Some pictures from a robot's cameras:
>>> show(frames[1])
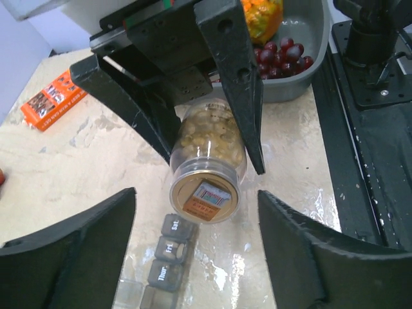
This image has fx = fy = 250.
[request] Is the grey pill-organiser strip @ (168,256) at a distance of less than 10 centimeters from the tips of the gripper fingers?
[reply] No.
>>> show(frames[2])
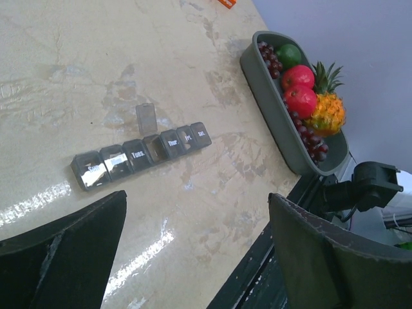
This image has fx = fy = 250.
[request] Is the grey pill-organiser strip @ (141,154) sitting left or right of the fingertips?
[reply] Left.
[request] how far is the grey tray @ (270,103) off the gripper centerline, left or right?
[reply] Right by 13.7 centimeters.
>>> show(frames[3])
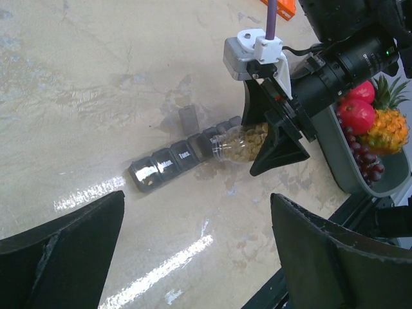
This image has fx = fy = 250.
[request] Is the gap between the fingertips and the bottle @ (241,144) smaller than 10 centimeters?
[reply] No.
